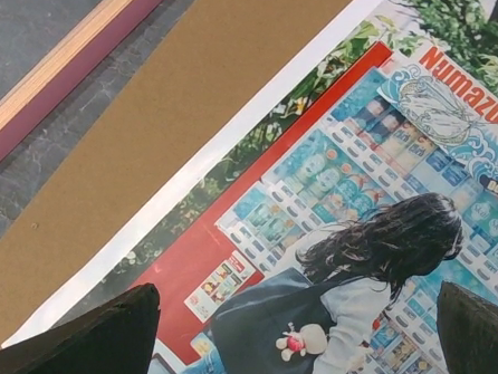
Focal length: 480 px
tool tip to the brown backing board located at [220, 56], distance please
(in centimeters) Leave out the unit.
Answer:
20.5
